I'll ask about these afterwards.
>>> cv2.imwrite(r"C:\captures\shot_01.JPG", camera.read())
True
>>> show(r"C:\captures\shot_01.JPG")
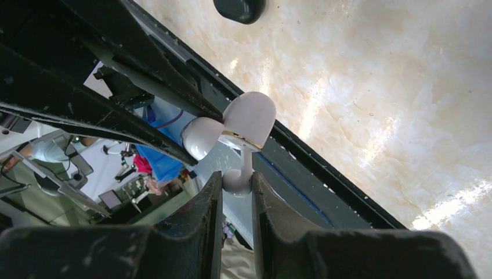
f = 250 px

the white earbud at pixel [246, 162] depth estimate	5 in
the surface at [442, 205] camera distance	8 in
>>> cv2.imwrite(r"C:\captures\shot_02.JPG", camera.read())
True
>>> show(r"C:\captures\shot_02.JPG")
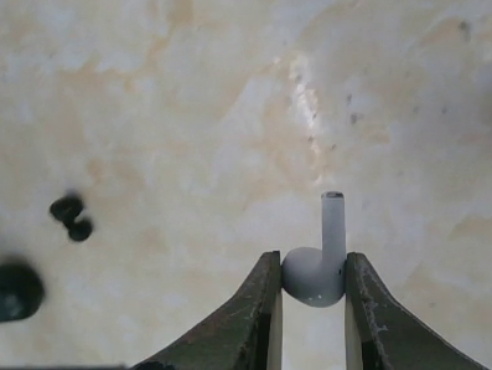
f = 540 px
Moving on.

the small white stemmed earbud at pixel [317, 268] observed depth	5 in
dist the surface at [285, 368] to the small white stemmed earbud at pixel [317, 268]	6 in
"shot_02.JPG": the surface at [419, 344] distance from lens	3 in
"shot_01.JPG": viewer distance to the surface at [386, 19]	7 in
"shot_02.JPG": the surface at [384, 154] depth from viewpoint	8 in
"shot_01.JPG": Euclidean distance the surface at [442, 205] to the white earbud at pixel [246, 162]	7 in
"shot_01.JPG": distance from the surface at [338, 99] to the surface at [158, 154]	29 in
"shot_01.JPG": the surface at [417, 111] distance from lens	7 in
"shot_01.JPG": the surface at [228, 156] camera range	21 in
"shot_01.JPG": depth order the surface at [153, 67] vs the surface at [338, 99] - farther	the surface at [338, 99]
